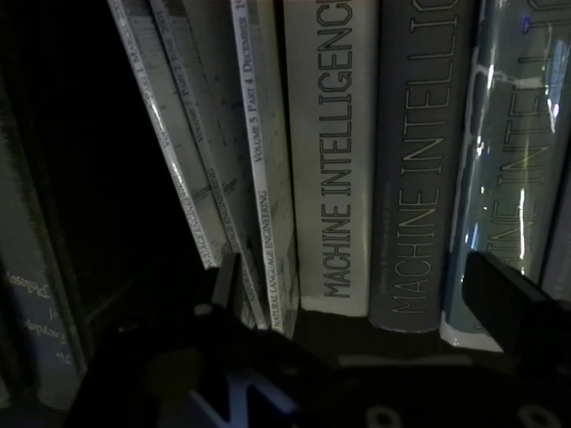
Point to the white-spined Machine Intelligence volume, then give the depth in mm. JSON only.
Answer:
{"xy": [333, 178], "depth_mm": 209}

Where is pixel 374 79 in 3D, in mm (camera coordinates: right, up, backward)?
(41, 62, -187)

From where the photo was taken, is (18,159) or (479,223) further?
(479,223)

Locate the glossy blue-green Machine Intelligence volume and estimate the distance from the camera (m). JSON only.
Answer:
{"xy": [513, 178], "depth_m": 0.188}

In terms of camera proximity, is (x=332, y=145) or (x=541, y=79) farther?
(x=332, y=145)

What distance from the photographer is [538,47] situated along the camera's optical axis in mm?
162

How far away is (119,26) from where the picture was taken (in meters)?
0.154

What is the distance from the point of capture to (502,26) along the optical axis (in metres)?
0.163

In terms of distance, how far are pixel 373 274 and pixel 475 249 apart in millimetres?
54

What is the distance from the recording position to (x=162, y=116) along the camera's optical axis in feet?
0.536

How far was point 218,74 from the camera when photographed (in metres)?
0.189

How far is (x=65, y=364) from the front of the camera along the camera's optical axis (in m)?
0.207

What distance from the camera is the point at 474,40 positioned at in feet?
0.560

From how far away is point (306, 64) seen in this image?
18.7 cm

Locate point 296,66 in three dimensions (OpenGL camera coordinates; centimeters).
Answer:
(0.5, 6.8, -18.9)

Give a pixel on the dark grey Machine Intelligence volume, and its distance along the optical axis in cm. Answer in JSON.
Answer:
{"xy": [418, 178], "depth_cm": 19.7}

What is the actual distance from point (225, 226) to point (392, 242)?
88mm

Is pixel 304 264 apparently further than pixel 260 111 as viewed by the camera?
Yes

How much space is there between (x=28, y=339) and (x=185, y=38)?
0.569 feet

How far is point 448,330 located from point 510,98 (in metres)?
0.128
